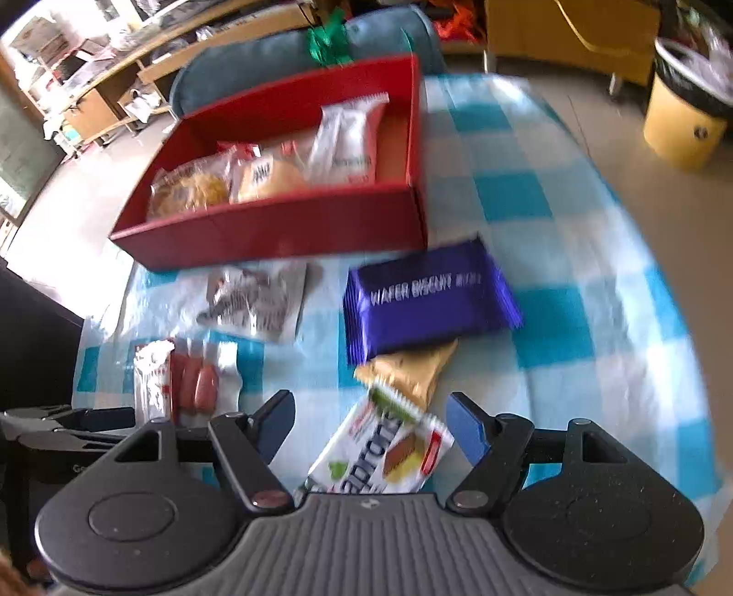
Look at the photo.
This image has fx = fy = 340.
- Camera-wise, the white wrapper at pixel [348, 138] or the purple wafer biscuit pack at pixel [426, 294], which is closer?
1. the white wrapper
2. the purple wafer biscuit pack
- 2.
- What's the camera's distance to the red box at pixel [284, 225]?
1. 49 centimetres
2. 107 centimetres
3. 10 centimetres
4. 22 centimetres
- 4.
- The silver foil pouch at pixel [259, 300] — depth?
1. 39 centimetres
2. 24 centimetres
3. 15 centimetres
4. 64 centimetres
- 2.
